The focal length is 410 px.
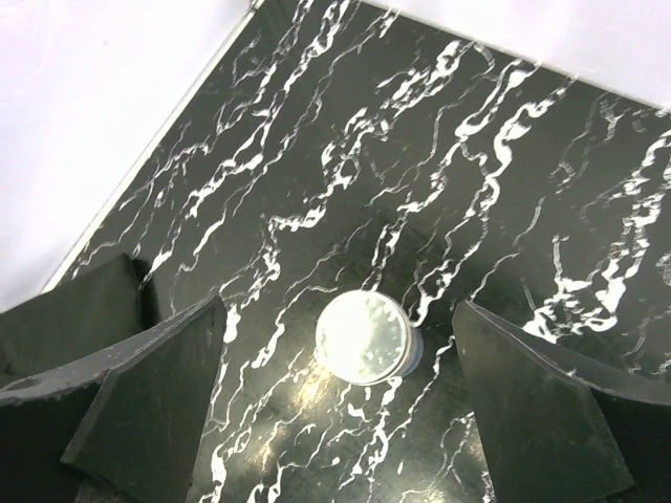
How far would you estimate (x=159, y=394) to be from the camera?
0.099 m

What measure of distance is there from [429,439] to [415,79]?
37.2 cm

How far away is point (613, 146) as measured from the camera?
0.383 m

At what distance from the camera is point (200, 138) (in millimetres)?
514

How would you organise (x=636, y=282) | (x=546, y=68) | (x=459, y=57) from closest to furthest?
(x=636, y=282)
(x=546, y=68)
(x=459, y=57)

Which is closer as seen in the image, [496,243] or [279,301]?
[496,243]

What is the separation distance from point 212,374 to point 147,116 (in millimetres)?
513

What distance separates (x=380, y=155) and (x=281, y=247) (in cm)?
14.6

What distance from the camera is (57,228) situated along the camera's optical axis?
21.03 inches

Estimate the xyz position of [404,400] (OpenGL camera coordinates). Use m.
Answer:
(0.059, -0.133, -0.376)

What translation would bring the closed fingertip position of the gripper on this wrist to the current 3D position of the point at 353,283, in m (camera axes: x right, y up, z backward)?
(0.016, -0.008, -0.267)

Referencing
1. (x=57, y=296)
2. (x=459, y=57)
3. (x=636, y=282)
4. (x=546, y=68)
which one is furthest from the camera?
(x=57, y=296)

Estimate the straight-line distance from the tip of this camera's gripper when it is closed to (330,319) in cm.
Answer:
11.1

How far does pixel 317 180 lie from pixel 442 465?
307mm

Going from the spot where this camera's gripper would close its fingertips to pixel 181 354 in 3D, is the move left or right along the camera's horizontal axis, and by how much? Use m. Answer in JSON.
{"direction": "left", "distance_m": 0.041}

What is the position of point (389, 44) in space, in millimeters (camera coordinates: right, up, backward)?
(58, 247, -476)

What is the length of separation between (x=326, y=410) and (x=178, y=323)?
0.307 metres

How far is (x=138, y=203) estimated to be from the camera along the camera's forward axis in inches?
20.23

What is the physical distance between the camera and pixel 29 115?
451 millimetres

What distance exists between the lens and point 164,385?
0.331 feet

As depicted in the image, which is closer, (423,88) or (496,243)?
(496,243)

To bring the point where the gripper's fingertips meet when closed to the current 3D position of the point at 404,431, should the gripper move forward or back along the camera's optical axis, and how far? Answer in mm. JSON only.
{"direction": "forward", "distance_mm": 221}

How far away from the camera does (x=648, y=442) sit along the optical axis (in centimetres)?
5.2

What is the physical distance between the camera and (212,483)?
40.3 centimetres

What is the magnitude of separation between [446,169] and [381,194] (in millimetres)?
71

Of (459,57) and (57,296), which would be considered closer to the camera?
(459,57)

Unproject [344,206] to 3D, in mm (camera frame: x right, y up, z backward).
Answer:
(5, 52, -440)
